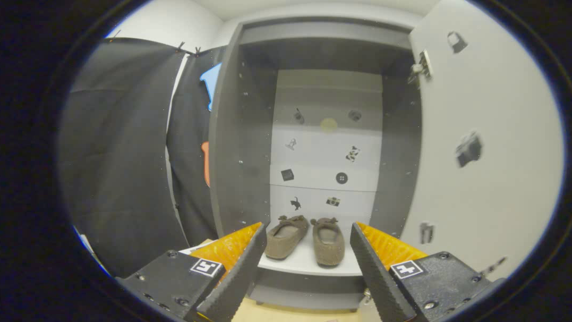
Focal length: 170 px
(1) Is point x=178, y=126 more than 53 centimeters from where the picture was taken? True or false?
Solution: true
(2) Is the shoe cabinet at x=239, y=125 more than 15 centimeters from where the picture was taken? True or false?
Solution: true
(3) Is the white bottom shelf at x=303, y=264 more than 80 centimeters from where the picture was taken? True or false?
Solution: false
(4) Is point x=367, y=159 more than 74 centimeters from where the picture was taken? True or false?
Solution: false
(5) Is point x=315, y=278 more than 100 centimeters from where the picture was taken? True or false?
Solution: false
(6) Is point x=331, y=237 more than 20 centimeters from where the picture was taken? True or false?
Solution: true
